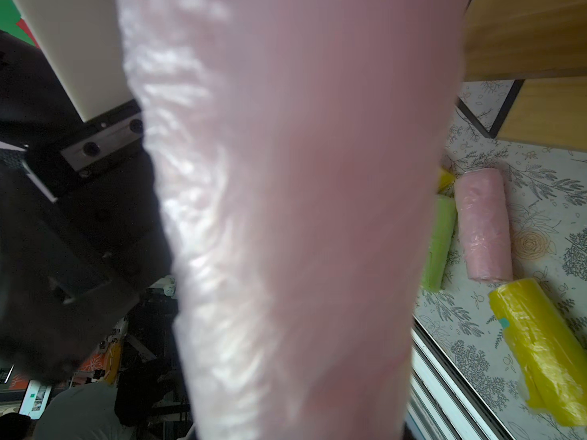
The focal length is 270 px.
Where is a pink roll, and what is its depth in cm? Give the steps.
Position in the image: (480, 195)
Opposite edges: (477, 170), (489, 282)
Size in pixels = sqrt((489 - 477)^2 + (282 - 170)^2) = 113 px
Physical size: about 14.4 cm
Depth = focal length * physical size / size in pixels = 270 * 14.4 / 113 = 34.4 cm
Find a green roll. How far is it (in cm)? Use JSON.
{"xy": [445, 203], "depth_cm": 40.7}
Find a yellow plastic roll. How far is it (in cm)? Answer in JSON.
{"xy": [568, 389], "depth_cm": 26.2}
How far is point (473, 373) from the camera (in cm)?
36.3
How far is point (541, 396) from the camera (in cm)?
28.1
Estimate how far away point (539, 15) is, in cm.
24.4
